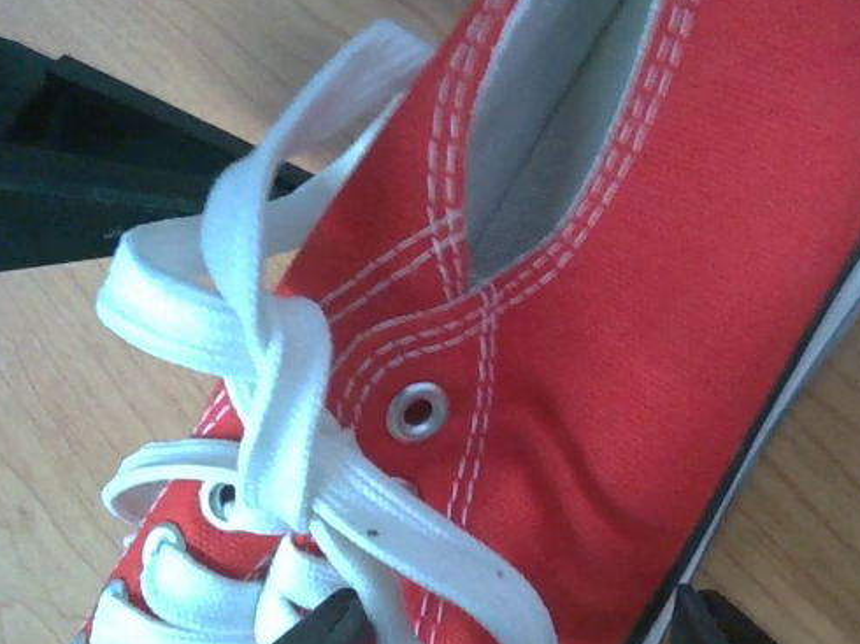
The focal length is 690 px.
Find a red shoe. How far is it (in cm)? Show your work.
Pixel: (641, 190)
Edge pixels: (205, 216), (714, 521)
Size in the image = √((714 - 205)² + (521 - 216)²) = 593 px
Real size ≈ 7.8 cm
Distance = focal length · real size / size in the image = 690 · 7.8 / 593 = 9.1 cm
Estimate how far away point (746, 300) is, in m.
0.092
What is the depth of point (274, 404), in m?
0.077
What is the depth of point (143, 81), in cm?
20.3
